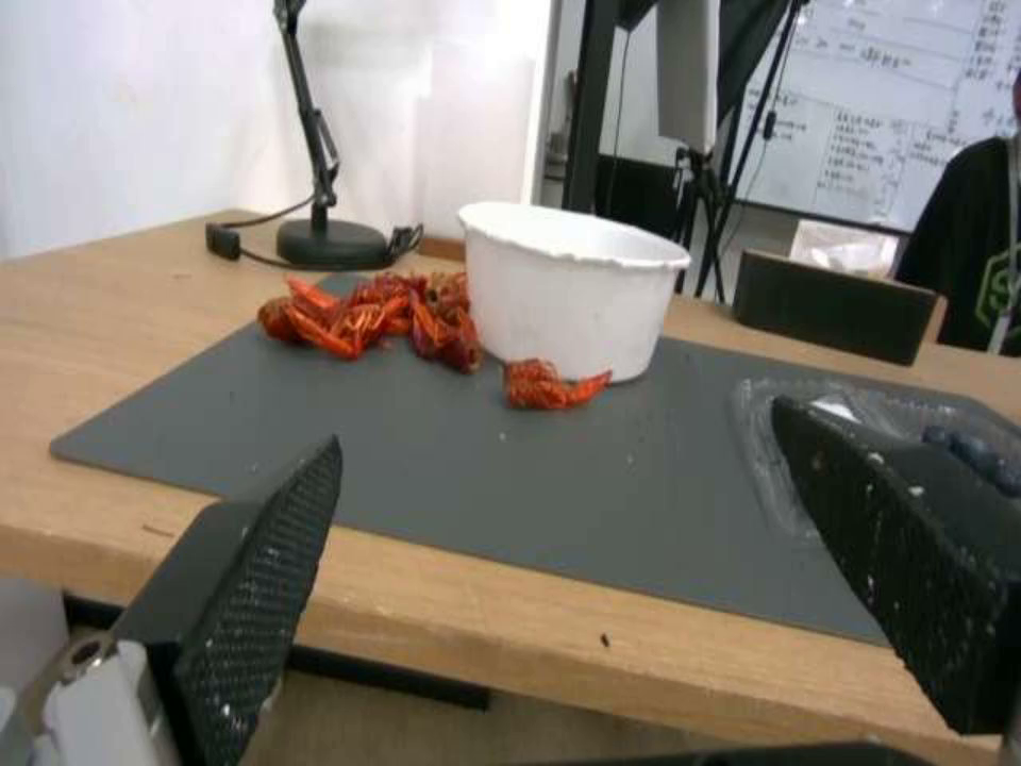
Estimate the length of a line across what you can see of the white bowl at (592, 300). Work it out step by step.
True size ≈ 18.3 cm
Opposite edges: (465, 266), (663, 319)
Apparent size = √((663 − 465)² + (319 − 266)²) = 205 px
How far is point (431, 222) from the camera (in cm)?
79.3
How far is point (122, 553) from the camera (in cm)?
23.8
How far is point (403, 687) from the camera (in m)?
1.123
